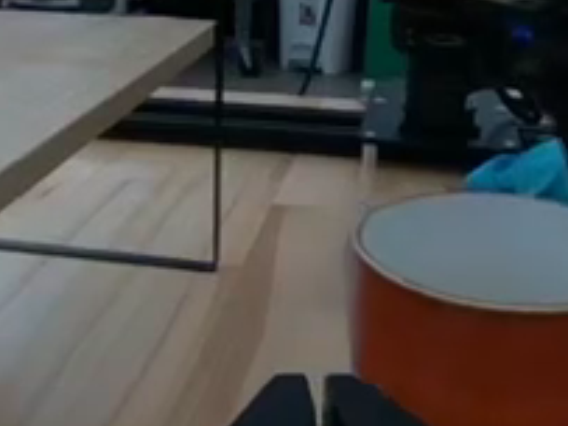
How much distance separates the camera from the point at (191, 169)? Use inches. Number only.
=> 28.5
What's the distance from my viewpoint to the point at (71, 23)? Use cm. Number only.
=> 48.4
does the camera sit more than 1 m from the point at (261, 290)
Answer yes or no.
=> No
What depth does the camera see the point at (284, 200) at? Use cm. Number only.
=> 67.2
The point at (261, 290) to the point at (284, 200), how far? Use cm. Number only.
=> 15.5
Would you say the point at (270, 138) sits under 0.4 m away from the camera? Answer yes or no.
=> No
